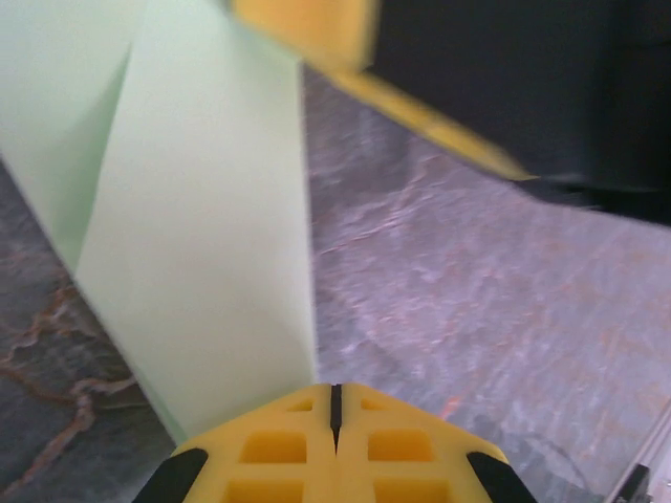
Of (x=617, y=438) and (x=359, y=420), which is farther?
(x=617, y=438)

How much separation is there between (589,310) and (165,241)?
0.269 m

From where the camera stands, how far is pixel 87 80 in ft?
0.226

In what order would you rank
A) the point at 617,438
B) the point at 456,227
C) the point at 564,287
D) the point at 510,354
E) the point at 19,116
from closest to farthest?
the point at 19,116
the point at 456,227
the point at 510,354
the point at 564,287
the point at 617,438

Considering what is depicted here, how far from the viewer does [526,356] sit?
0.674 feet

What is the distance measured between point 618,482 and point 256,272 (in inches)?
18.39

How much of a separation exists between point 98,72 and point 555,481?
0.325 m

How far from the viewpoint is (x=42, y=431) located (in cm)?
7.2

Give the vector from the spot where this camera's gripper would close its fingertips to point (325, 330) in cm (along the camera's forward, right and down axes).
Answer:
(1.9, -0.3, -1.3)

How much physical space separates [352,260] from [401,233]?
21 millimetres

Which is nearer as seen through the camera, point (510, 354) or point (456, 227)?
point (456, 227)

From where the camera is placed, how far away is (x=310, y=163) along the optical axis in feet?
0.333

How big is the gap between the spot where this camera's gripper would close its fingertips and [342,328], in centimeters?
2.7

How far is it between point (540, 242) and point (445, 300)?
3.09 inches

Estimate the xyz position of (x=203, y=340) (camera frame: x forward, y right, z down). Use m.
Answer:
(0.089, -0.027, 0.019)

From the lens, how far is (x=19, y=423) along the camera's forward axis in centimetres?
7.0

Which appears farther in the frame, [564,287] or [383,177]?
[564,287]

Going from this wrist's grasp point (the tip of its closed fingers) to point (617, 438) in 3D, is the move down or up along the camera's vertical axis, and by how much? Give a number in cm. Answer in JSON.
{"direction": "down", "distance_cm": 13.0}

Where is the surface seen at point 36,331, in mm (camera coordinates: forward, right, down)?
(69, -50, 13)

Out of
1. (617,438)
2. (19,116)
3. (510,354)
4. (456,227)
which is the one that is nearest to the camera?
(19,116)

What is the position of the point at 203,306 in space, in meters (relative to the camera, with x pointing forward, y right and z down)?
(0.088, -0.027, 0.011)

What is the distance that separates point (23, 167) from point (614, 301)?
1.135ft

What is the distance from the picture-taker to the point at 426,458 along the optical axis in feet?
0.222

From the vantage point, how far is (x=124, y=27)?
0.233 feet

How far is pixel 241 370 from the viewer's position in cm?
9.6

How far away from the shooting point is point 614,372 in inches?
12.75

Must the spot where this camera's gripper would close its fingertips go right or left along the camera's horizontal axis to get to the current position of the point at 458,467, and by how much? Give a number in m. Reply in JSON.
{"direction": "right", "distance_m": 0.017}
